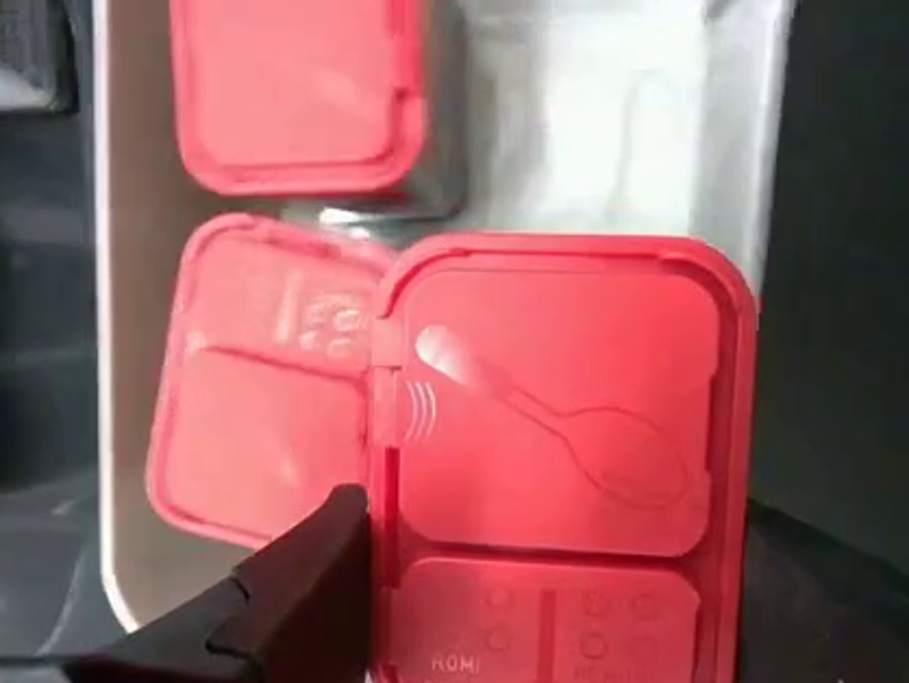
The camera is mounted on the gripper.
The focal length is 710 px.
Query: Quick one: gripper-relative move to the red-topped jar near <562, 490>, all three components?
Result: 0.1 cm right, 1.5 cm up and 1.8 cm back.
